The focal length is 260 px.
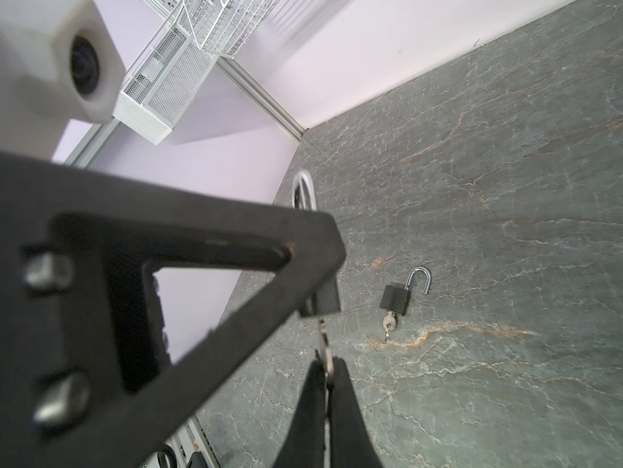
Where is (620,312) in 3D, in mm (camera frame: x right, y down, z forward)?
(227, 54, 182)

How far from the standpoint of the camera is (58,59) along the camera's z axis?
0.268 ft

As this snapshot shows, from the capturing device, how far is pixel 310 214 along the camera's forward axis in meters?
0.076

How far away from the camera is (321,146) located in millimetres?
662

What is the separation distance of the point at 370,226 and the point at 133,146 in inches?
21.73

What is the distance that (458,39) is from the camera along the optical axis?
43.7 centimetres

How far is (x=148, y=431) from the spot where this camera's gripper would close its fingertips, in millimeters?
59

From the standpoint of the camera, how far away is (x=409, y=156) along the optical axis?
41.3cm

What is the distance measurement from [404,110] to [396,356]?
39.5 cm

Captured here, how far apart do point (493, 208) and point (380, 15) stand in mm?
401

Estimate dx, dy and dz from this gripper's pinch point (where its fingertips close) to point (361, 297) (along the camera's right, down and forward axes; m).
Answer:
(0.066, 0.034, 0.268)

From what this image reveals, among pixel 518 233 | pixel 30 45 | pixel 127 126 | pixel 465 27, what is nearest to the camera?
pixel 30 45

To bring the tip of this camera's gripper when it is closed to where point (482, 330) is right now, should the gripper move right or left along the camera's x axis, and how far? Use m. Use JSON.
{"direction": "right", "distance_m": 0.158}

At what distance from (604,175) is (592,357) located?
0.492ft

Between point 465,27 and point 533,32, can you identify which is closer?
point 533,32

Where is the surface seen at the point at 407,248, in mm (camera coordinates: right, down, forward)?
(128, 18, 342)

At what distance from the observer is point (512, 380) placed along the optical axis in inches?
8.33

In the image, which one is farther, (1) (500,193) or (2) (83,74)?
(1) (500,193)

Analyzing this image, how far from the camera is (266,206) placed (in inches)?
2.87

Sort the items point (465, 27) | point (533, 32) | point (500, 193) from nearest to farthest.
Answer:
point (500, 193) → point (533, 32) → point (465, 27)

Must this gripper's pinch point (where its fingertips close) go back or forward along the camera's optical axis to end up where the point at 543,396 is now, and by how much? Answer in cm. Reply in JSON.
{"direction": "forward", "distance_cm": 9.9}

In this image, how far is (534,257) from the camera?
0.234m

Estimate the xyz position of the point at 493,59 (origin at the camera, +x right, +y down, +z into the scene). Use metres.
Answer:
(0.274, -0.246, 0.371)

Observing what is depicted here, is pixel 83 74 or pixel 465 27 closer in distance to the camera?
pixel 83 74

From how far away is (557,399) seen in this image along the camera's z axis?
18.9cm

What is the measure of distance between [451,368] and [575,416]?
0.285 feet

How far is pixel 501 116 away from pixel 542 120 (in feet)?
0.165
